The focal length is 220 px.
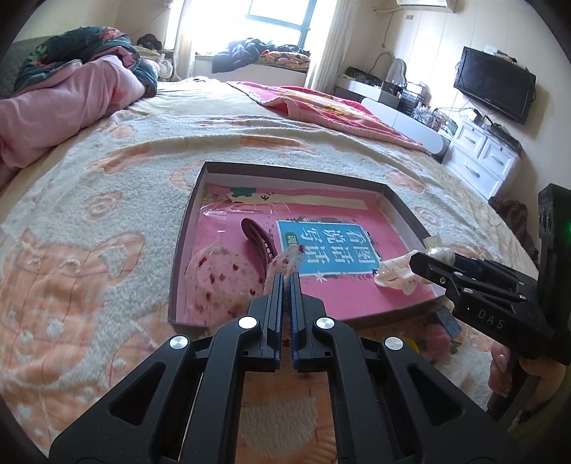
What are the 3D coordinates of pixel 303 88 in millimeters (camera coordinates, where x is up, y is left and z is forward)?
(1049, -140, 1420)

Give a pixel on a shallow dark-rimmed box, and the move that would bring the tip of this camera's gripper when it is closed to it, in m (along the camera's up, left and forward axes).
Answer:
(403, 211), offset (0.060, -0.187, 0.180)

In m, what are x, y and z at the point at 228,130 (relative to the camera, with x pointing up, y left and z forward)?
(0.228, 0.132, 0.471)

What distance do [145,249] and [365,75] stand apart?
314.1cm

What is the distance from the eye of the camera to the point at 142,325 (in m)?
0.136

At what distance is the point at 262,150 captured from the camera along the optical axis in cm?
41.7

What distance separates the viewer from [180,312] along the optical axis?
12.8cm

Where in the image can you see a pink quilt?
(64, 93)

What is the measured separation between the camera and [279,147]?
0.447 metres

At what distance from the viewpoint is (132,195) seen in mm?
255

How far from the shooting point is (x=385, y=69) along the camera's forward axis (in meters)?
2.147

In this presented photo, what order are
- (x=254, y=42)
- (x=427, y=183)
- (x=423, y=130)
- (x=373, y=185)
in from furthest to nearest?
(x=254, y=42), (x=423, y=130), (x=427, y=183), (x=373, y=185)

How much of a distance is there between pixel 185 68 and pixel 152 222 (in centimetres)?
242.9

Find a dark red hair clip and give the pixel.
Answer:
(258,241)

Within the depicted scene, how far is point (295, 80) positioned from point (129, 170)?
2683 mm

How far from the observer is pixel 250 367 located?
0.215 ft

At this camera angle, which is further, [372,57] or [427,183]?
[372,57]

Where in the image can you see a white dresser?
(481,157)

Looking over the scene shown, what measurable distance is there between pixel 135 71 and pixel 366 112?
4.505 feet

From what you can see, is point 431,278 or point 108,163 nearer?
point 431,278

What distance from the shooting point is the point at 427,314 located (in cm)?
19.3
